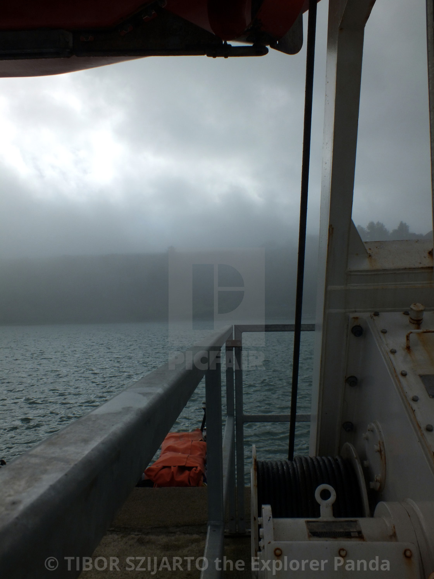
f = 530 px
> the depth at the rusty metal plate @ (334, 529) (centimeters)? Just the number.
157.7
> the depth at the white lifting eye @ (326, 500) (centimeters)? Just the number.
165.4
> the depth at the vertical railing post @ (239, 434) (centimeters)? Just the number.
262.7
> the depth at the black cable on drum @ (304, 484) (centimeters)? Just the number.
198.3
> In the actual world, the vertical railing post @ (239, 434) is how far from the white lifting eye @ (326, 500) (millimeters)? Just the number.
1002
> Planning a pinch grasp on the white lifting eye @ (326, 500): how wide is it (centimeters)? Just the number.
6.0
